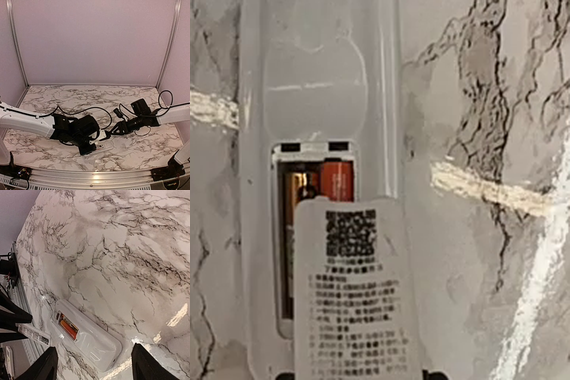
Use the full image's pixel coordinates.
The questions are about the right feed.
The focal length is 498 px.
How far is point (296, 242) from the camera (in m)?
0.097
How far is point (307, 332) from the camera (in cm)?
8.8
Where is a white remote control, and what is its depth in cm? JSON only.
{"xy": [320, 90], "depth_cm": 13.8}
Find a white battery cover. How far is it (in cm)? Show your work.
Location: (355, 318)
Endpoints: (292, 335), (418, 330)
Size in pixels = √((418 − 292)² + (335 − 330)²) = 126 px
Physical size ≈ 2.3 cm
Distance from the camera = focal length × physical size / size in pixels = 498 × 2.3 / 126 = 9.1 cm
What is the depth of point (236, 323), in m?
0.158
